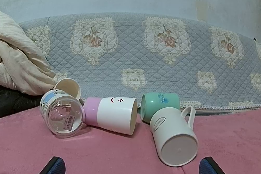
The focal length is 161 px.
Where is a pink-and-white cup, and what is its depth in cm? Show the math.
Location: (112, 115)
Edge pixels: (107, 129), (112, 97)
Size in pixels = sqrt((112 - 107)^2 + (129 - 97)^2) = 32 px
Real size: about 6.6 cm
Depth = focal length * real size / size in pixels = 161 * 6.6 / 32 = 33.2 cm
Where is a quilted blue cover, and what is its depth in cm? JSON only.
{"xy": [159, 52], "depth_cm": 57.8}
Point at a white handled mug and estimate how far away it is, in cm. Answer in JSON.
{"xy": [175, 137], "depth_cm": 25.4}
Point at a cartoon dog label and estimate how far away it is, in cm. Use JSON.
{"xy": [51, 97], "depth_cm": 28.2}
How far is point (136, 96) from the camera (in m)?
0.54
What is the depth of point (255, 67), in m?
0.58
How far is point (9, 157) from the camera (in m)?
0.19
